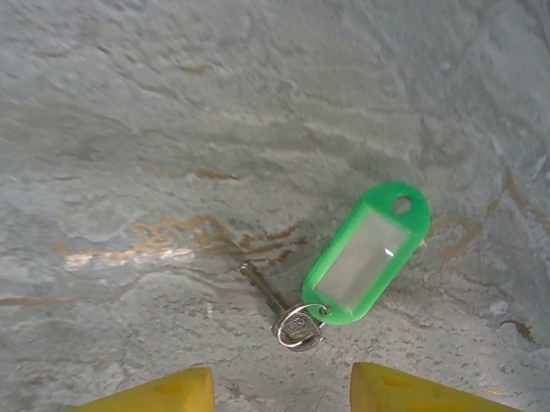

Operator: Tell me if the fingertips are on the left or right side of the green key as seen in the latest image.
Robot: left
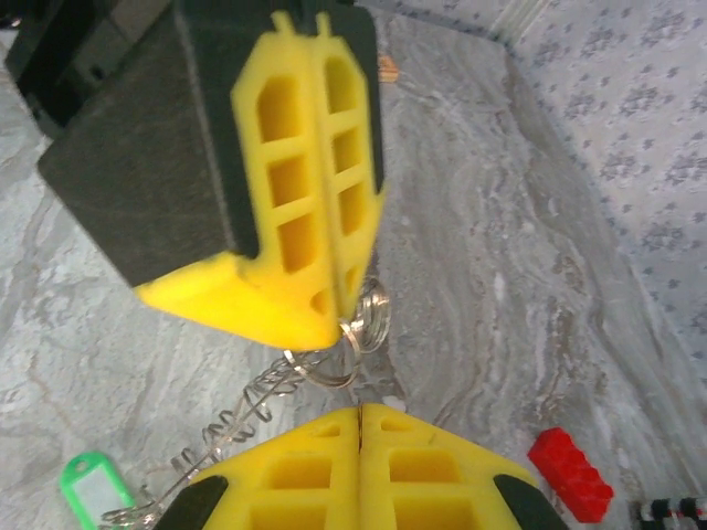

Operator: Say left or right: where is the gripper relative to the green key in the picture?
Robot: right
